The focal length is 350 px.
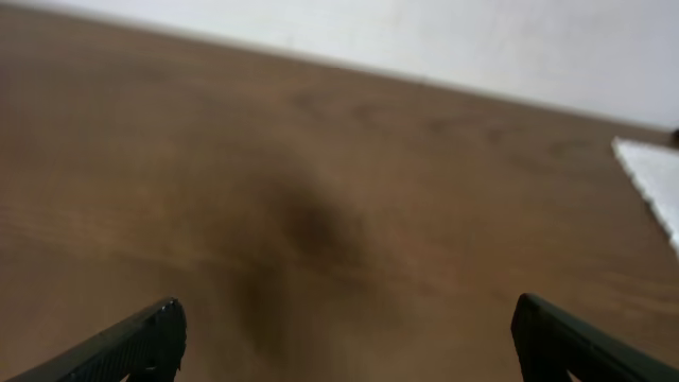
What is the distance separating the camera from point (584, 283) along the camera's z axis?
39.8 cm

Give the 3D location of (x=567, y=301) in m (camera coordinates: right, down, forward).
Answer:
(0.251, 0.123, 0.380)

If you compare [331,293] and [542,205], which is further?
[542,205]

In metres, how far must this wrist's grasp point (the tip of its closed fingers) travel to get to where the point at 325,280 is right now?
0.25

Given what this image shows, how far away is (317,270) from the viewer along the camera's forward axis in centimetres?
34.4

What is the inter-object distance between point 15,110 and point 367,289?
42.8cm

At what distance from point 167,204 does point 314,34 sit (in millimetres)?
316

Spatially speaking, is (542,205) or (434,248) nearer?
(434,248)

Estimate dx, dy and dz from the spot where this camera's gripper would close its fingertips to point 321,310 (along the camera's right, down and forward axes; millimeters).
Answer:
(-18, 78, 227)

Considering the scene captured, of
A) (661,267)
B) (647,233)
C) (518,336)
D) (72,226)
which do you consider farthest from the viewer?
(647,233)

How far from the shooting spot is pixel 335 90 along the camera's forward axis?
1.632 ft

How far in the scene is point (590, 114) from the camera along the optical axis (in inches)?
23.37

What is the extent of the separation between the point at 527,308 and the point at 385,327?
0.846 ft

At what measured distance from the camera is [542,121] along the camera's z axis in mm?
556

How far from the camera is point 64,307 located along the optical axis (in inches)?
11.08

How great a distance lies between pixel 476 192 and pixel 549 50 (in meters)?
0.25

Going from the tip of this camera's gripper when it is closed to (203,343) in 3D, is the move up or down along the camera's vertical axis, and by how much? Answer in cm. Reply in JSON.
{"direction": "down", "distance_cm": 9.4}

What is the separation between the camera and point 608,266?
41.9cm

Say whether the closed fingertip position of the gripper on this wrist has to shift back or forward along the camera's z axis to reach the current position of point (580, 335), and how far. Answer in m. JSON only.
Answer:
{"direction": "back", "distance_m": 0.026}

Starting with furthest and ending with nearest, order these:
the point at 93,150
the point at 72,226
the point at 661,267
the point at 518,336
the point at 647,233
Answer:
the point at 647,233
the point at 661,267
the point at 93,150
the point at 72,226
the point at 518,336

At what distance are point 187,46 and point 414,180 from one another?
37.1 centimetres

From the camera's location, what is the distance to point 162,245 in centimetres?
32.6

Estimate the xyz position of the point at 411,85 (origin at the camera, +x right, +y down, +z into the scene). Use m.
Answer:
(0.108, -0.166, 0.540)

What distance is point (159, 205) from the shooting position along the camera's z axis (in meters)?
0.35

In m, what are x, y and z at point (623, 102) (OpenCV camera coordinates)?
(0.471, -0.150, 0.571)

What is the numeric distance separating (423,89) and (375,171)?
19.6cm

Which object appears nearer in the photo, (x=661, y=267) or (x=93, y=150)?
(x=93, y=150)
